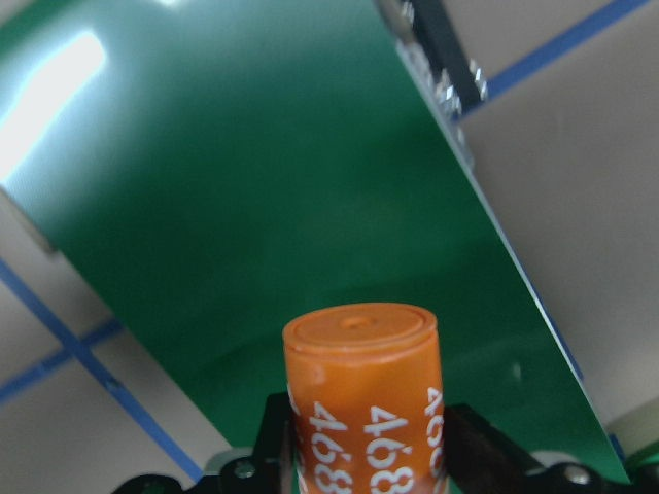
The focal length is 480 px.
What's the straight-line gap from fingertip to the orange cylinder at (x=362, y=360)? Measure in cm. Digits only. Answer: 5.0
